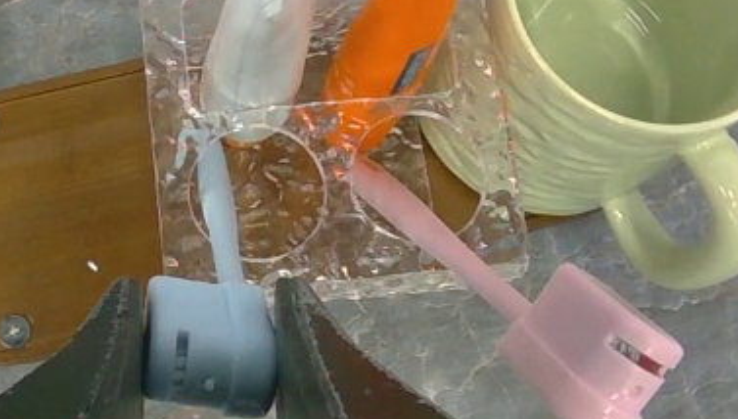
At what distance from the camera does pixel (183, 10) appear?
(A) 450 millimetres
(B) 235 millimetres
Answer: (B)
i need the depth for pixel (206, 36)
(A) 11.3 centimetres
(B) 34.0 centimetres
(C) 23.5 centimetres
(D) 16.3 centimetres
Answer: (C)
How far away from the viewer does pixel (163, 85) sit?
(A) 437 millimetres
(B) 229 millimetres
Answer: (B)
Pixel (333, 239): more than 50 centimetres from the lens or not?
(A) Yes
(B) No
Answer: (B)
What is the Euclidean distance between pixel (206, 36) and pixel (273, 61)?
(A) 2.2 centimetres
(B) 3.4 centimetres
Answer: (B)
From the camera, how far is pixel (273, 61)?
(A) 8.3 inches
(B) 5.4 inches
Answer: (A)
